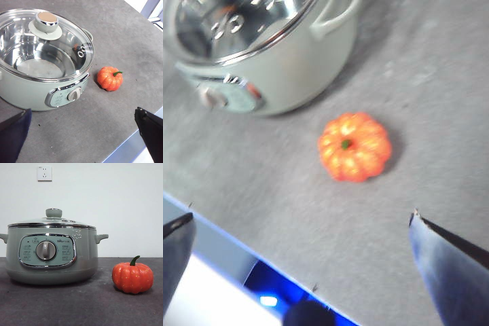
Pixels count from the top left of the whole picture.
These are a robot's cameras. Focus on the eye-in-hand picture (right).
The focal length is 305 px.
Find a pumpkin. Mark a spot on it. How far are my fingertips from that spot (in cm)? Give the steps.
Where the fingertips would meet: at (303, 221), depth ~ 13.4 cm
Pumpkin: at (355, 146), depth ~ 33.6 cm
Forward = object depth - fingertip depth = 33.6 - 13.4 = 20.2 cm
Right of the fingertips ~ 5.7 cm
Down from the fingertips ~ -4.3 cm
Distance = sqrt(forward**2 + right**2 + down**2) = sqrt(20.2**2 + 5.7**2 + (-4.3)**2) = 21.4 cm
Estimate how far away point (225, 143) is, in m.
0.464
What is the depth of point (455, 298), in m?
0.100
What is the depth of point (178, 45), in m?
0.385
